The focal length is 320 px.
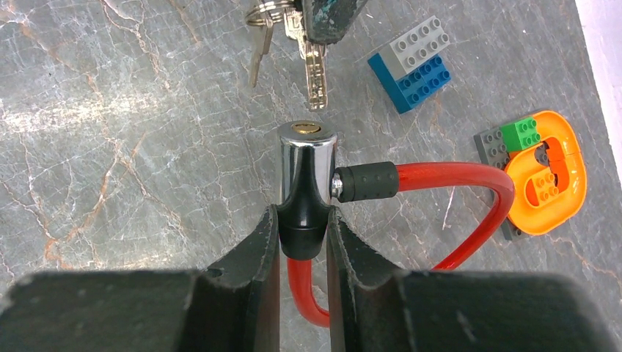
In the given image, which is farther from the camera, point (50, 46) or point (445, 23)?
point (445, 23)

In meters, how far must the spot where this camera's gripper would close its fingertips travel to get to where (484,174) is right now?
0.094

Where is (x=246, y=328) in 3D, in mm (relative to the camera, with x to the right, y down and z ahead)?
(-12, 30, 62)

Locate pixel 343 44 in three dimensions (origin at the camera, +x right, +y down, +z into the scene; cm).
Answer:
(3.3, -12.9, 30.7)

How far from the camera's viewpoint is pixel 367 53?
316mm

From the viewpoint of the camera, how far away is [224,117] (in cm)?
26.1

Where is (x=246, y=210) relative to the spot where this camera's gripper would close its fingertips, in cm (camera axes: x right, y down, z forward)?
(-5.0, 1.1, 11.3)

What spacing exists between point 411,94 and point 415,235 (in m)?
0.140

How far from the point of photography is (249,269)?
0.078m

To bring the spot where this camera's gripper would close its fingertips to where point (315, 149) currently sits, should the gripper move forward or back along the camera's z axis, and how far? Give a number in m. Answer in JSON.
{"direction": "back", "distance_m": 0.031}

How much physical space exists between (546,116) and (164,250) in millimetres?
424

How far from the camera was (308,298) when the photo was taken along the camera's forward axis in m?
0.164

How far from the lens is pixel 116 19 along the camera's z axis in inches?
9.37

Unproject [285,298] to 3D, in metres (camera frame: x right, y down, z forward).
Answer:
(-0.020, 0.103, 0.269)

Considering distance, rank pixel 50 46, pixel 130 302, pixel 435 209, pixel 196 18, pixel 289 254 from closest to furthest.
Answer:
pixel 130 302, pixel 289 254, pixel 50 46, pixel 196 18, pixel 435 209

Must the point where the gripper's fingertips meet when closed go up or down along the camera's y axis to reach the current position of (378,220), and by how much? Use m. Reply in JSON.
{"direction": "down", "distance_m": 0.025}

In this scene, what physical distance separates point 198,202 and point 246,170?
46 mm

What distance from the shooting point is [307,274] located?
0.498ft

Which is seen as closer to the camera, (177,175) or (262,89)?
(177,175)

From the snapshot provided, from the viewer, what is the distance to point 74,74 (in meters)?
0.226

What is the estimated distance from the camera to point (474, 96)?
14.34 inches

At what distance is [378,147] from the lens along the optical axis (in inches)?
12.30

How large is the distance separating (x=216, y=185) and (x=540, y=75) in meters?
0.430

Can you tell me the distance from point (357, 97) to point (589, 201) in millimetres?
371

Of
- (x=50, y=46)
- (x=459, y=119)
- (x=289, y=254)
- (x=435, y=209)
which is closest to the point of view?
(x=289, y=254)

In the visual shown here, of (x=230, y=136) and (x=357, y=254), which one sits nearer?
(x=357, y=254)

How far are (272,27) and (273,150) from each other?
0.550 ft
